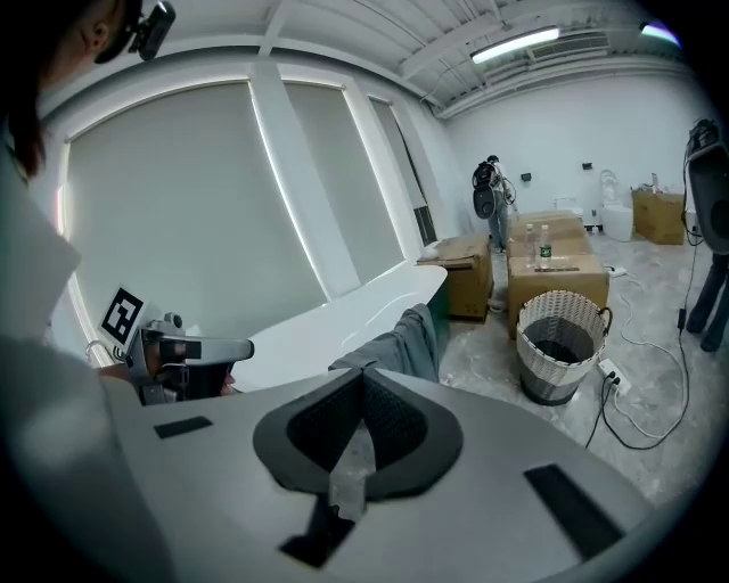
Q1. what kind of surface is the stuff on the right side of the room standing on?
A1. a shiny grey floor

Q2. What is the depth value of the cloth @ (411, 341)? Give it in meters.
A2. 0.507 meters.

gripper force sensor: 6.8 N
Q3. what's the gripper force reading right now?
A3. 6.8 N

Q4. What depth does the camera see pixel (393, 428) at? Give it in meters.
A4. 0.071 meters.

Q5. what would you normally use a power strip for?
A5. it's used to plug several electrical devices into one outlet.

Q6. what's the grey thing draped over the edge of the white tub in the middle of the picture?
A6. it's a grey cloth, maybe a towel.

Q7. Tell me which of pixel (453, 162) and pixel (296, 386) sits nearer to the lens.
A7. Pixel (296, 386).

